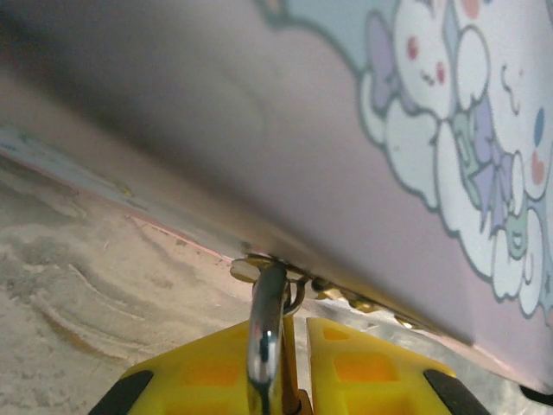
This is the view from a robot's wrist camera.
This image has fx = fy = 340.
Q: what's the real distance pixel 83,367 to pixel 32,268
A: about 1.1 in
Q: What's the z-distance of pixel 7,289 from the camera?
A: about 2.8 in
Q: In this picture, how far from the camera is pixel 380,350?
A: about 2.8 in
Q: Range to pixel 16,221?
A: about 2.8 in
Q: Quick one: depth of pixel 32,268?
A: about 2.9 in
